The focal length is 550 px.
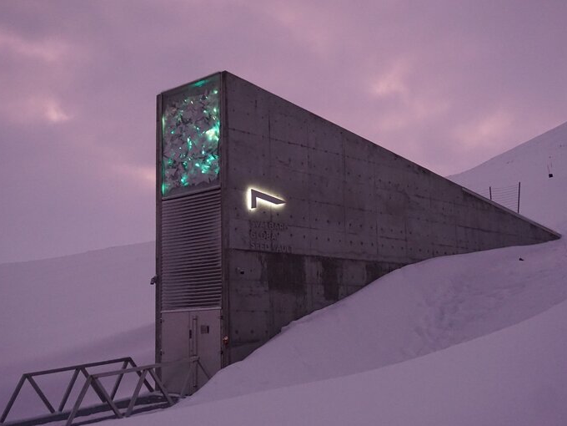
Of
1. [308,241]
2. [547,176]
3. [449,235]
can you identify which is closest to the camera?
[308,241]

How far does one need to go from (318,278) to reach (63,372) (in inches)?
414

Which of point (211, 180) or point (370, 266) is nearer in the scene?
point (211, 180)

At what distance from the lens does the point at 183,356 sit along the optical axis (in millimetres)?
12103

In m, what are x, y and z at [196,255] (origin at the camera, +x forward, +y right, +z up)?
(12.23, -1.94, -0.94)

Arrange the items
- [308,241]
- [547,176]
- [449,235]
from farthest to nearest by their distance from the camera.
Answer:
[547,176], [449,235], [308,241]

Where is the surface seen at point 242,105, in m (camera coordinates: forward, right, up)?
(12.57, -0.94, 2.45)

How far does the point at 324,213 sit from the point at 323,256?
1089mm

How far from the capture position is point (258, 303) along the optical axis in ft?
39.6

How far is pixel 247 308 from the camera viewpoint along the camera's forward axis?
38.7ft

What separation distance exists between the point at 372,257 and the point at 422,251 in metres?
2.19

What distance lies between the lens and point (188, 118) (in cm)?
1300

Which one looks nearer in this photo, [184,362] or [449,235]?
[184,362]

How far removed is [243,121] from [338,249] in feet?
13.5

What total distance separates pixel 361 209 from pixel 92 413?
8207mm

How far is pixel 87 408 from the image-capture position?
35.3 feet

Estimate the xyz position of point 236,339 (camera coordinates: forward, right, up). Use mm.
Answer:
(11455, -982, -2633)

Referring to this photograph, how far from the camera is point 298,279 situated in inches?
513

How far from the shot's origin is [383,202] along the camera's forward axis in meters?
15.5

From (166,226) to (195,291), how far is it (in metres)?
1.89

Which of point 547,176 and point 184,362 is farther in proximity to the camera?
point 547,176

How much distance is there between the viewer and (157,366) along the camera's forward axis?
1044cm

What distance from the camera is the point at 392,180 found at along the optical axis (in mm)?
15795
